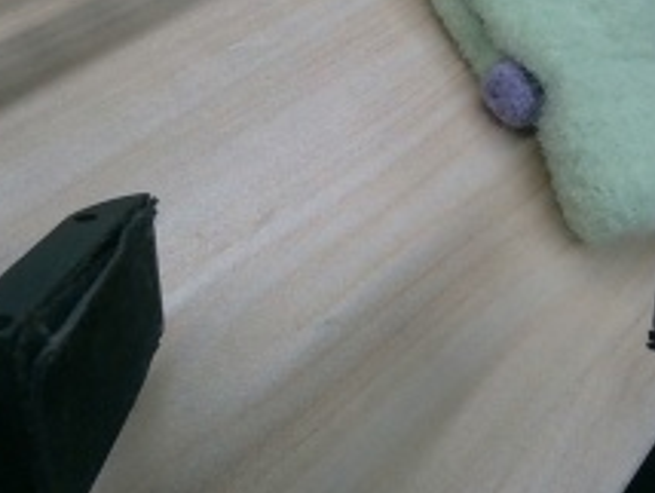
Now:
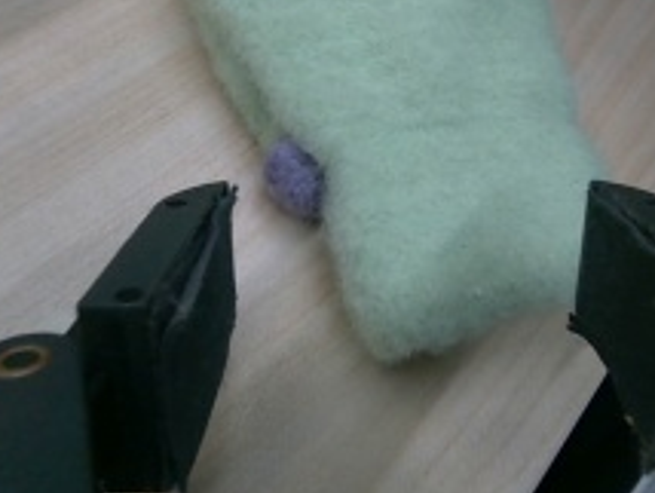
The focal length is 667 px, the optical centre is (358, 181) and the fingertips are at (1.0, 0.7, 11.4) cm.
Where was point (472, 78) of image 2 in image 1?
out of view
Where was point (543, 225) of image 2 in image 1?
out of view
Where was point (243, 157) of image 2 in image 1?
[457, 78]
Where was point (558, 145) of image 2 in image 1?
out of view
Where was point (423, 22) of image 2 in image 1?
out of view
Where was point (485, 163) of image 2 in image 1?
out of view
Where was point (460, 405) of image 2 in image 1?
[640, 294]
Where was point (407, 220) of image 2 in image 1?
[617, 129]
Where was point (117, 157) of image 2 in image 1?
[360, 70]
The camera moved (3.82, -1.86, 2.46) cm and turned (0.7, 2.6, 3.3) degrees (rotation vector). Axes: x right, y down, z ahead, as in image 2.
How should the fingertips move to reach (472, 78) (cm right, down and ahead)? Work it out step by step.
In image 1: out of view, so can't triangulate
Estimated depth ≈ 13.3 cm
Right of the camera = (x - centre x) * depth / focal length = (472 - 358) * 13.3 / 667 = 2.3 cm
Down from the camera = (y - centre y) * depth / focal length = (78 - 181) * 13.3 / 667 = -2.1 cm
From the fingertips = (right, down, depth) - fingertips = (2.3, -2.1, 13.3) - (1.0, 0.7, 11.4) = (1.3, -2.8, 1.9) cm
Would closing now pinch that exact spot? no
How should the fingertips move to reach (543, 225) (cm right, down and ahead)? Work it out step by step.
In image 1: out of view, so can't triangulate
Estimated depth ≈ 12.2 cm
Right of the camera = (x - centre x) * depth / focal length = (543 - 358) * 12.2 / 667 = 3.4 cm
Down from the camera = (y - centre y) * depth / focal length = (225 - 181) * 12.2 / 667 = 0.8 cm
From the fingertips = (right, down, depth) - fingertips = (3.4, 0.8, 12.2) - (1.0, 0.7, 11.4) = (2.4, 0.1, 0.8) cm
Would closing now pinch that exact spot? maybe
